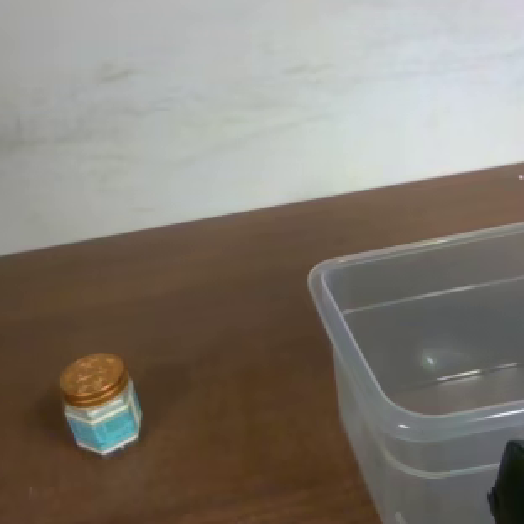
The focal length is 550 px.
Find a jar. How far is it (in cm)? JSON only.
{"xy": [103, 410], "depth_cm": 31.5}
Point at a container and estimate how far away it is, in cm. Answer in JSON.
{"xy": [497, 326], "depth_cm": 33.3}
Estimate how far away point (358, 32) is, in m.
0.551
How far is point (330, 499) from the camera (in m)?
0.285
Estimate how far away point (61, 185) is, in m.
0.586
